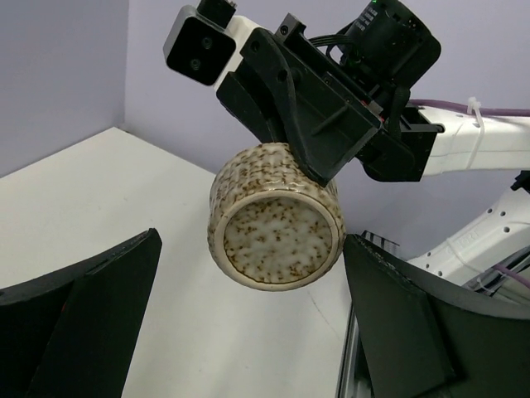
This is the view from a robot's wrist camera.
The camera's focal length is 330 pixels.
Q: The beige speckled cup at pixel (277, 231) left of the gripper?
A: No.
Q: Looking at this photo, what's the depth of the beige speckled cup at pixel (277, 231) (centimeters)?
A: 14.8
